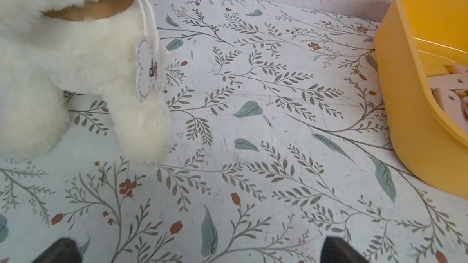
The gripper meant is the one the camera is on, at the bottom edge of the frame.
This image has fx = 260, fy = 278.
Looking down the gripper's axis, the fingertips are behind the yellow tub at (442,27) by 28 cm.
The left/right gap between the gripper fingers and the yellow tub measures 30 cm right.
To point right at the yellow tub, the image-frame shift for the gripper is up.
